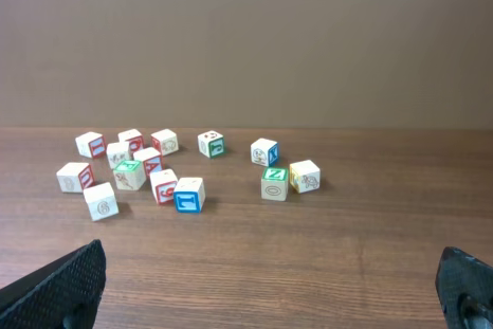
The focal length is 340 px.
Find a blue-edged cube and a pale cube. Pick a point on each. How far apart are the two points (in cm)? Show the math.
Blue-edged cube: pixel (188, 190), depth ≈ 40.9 cm
Pale cube: pixel (99, 196), depth ≈ 40.0 cm
Gap across the image ≈ 10.2 cm
Depth gap = 40.9 − 40.0 = 0.9 cm
Distance = √(gap across the image² + depth gap²) = √(10.2² + 0.9²) = 10.2 cm
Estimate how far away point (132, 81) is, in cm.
62.3
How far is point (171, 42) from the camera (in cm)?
58.6
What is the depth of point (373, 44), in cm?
56.6
